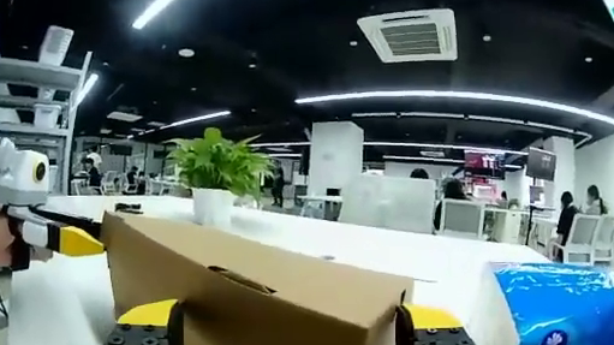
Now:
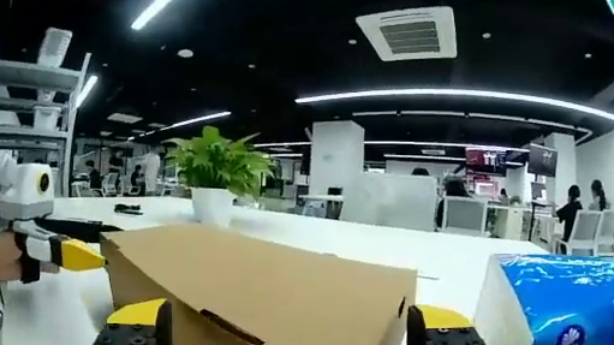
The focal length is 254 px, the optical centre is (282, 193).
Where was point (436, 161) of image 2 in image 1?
[435, 163]
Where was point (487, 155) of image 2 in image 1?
[486, 158]
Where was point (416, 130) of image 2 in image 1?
[415, 131]
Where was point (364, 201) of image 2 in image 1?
[363, 202]
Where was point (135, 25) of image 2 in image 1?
[136, 24]
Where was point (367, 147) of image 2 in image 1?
[366, 148]
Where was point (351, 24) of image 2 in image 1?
[353, 26]
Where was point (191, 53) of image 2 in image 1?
[192, 52]
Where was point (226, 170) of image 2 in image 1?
[227, 171]
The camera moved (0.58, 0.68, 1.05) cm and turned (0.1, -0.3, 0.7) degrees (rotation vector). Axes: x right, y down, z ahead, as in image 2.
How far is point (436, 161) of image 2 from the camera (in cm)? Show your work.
In image 1: (435, 163)
Lens distortion: too large to triangulate
Depth ≈ 503.6 cm
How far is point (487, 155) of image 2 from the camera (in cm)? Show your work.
In image 1: (486, 158)
Lens distortion: too large to triangulate
Depth ≈ 252.1 cm
